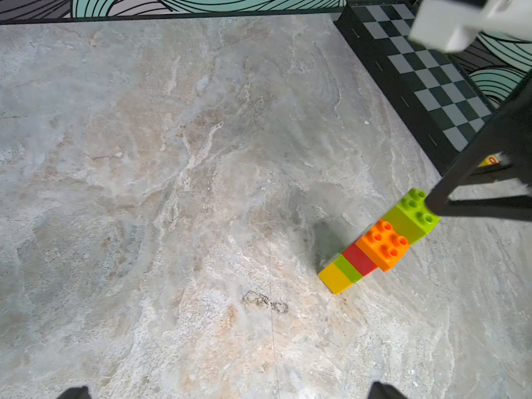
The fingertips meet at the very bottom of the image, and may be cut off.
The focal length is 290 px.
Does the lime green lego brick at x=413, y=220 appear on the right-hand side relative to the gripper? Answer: yes
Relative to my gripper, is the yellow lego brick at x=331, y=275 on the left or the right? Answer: right
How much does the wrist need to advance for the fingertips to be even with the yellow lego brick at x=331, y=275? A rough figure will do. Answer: approximately 22 centimeters
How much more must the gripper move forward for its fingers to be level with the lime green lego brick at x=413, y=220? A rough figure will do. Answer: approximately 17 centimeters
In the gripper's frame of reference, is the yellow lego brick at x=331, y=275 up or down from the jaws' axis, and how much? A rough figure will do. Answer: down 10 centimeters
